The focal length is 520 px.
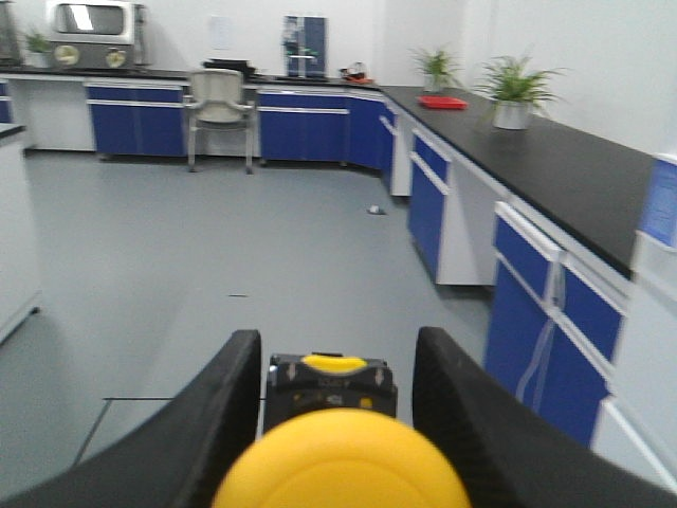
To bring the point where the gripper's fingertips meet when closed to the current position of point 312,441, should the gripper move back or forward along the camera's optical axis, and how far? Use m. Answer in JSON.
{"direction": "back", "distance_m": 0.043}

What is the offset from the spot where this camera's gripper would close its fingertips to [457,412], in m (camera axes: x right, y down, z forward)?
(0.020, -0.001, -0.034)

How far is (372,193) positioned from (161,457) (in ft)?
13.354

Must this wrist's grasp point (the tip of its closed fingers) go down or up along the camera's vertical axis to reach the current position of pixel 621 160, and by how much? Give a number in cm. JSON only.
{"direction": "up", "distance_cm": 29.7}

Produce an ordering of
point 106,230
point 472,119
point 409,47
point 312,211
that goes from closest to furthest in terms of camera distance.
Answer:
point 472,119, point 106,230, point 312,211, point 409,47

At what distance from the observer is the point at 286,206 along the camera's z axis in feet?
12.183

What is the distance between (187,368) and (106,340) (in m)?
0.395

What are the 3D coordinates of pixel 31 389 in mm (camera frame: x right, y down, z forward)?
(-1004, 501, 1732)

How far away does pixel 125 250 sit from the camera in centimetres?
287.4

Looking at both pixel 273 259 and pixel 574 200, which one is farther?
pixel 273 259

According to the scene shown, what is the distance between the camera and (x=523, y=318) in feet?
4.768

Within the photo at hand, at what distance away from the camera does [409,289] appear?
255.5 cm

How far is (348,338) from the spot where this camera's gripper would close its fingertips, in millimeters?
2028

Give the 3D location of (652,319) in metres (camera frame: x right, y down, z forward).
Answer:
(0.423, 0.110, 0.711)

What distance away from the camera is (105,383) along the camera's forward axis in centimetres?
177.6

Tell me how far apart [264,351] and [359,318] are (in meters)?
0.470

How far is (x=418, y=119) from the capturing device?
276.4 cm

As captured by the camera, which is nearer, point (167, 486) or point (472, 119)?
point (167, 486)

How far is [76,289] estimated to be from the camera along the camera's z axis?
2414 mm

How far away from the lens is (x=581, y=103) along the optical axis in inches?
97.20

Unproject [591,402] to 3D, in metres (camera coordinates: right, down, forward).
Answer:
(0.533, 0.347, 1.107)

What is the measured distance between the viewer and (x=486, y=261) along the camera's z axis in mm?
2432

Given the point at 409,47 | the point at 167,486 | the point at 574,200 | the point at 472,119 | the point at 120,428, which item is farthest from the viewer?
the point at 409,47

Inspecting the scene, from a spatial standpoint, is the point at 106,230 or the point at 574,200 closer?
the point at 574,200

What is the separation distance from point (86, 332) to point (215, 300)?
53.3 centimetres

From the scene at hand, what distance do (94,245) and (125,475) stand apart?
123.88 inches

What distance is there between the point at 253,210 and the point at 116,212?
0.881 m
